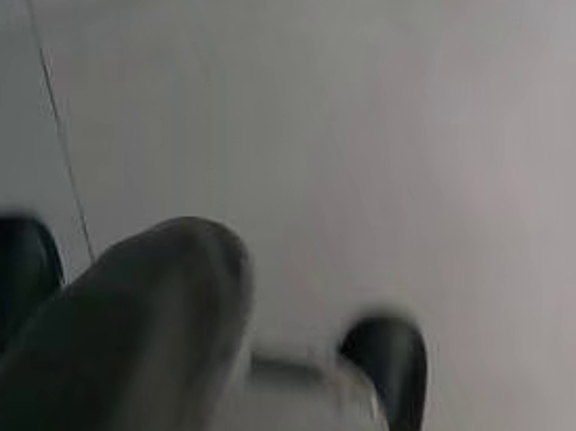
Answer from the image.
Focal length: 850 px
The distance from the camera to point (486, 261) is 611 mm.
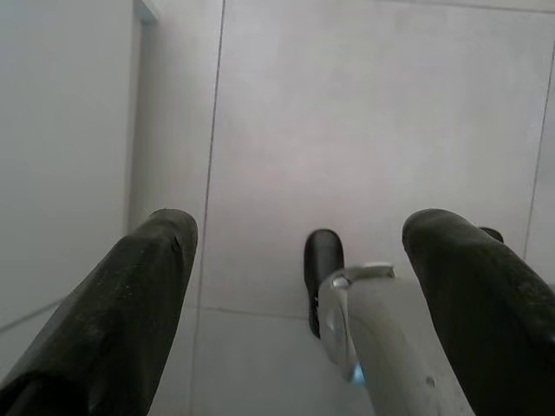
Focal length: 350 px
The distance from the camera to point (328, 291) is 383 mm.
